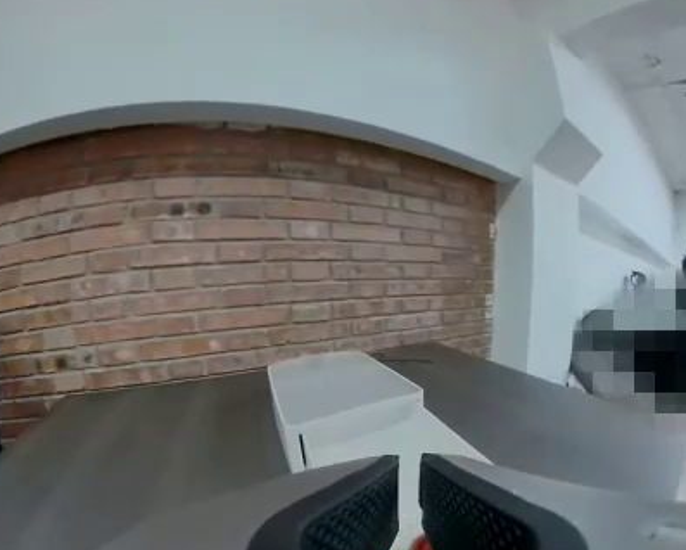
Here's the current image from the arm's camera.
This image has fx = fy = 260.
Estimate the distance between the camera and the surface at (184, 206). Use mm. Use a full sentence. In this image, the depth of the surface at (184, 206) is roughly 701 millimetres.
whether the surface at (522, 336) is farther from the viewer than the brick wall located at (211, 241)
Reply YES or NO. YES.
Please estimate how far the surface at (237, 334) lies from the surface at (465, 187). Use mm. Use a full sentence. Taking depth into account, the surface at (237, 334) and the surface at (465, 187) are 986 millimetres apart.
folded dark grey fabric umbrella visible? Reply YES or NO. NO.
